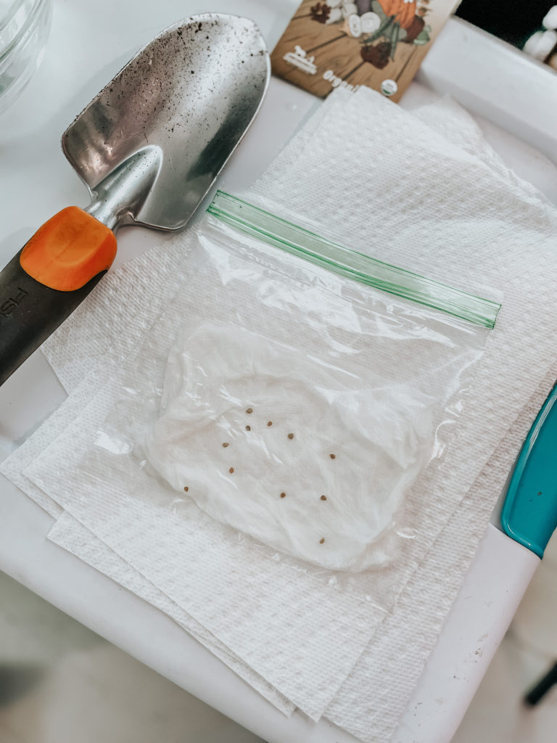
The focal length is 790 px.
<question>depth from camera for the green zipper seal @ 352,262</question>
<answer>42.6 centimeters</answer>
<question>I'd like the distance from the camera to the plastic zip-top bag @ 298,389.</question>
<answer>41.1 centimeters</answer>
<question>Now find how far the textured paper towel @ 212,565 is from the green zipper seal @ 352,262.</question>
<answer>17.6 centimeters</answer>
